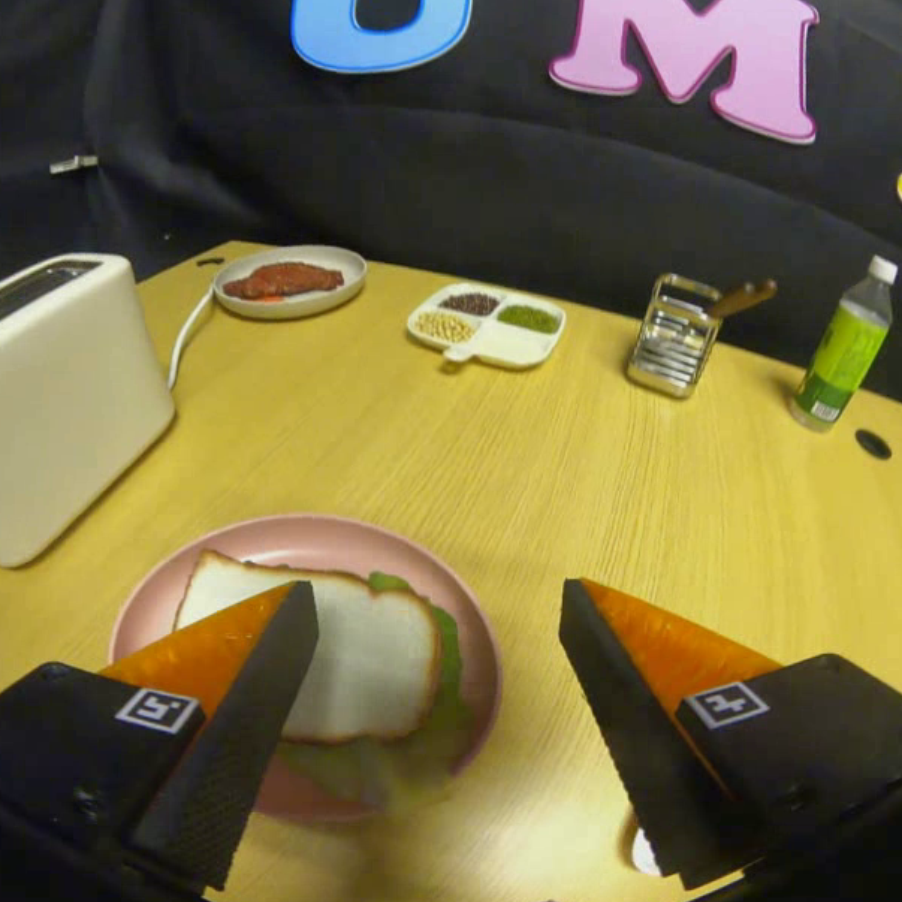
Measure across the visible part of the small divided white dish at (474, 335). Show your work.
Actual size ≈ 16.8 cm
Opposite edges: (407, 317), (563, 332)
Size in the image = √((563 - 407)² + (332 - 317)²) = 157 px
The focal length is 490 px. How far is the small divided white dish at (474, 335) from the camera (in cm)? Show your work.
Depth = focal length × actual size / size in the image = 490 × 16.8 / 157 = 52.4 cm
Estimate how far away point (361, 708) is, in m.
0.177
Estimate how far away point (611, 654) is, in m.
0.099
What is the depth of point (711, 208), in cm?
50.6
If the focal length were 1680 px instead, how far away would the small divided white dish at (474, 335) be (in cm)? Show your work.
Depth = focal length × actual size / size in the image = 1680 × 16.8 / 157 = 179.8 cm
